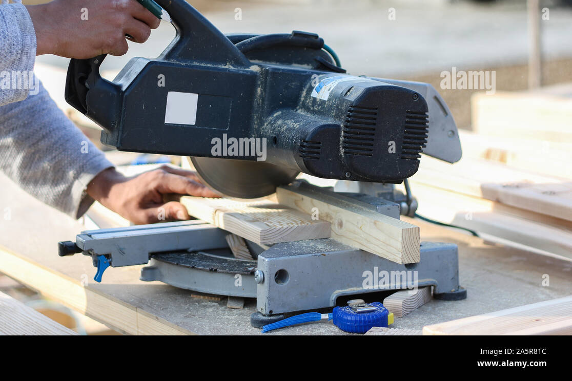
Q: How far are the miter saw at x=292, y=140 and the wooden plank on saw at x=258, y=220 from each other?
A: 13 centimeters
B: 22 centimeters
A: A: 13 centimeters
